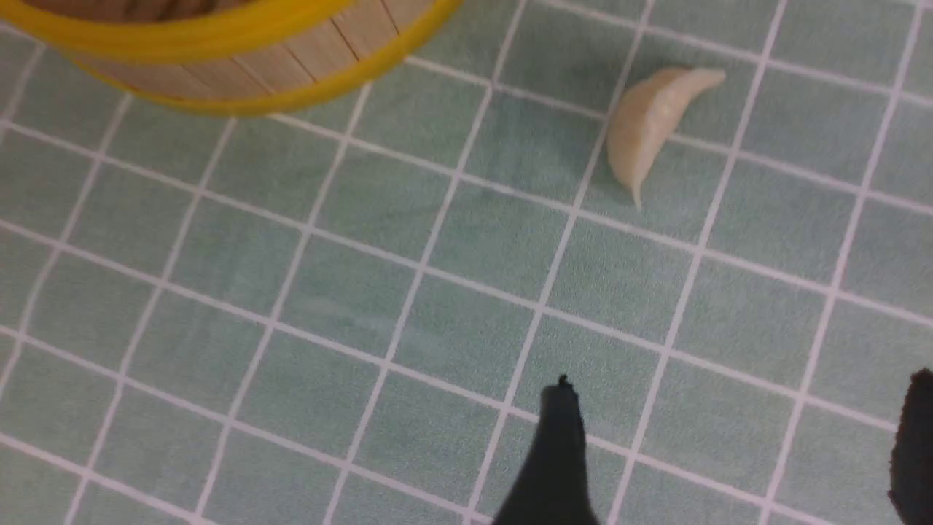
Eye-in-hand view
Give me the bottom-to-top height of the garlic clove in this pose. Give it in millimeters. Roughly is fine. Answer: It stands 25 millimeters high.
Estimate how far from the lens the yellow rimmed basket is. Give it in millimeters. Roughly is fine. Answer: About 222 millimeters.
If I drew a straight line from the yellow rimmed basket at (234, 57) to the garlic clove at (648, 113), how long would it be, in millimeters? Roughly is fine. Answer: Straight line: 142 millimeters.
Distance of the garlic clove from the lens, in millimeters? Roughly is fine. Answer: 230 millimeters.
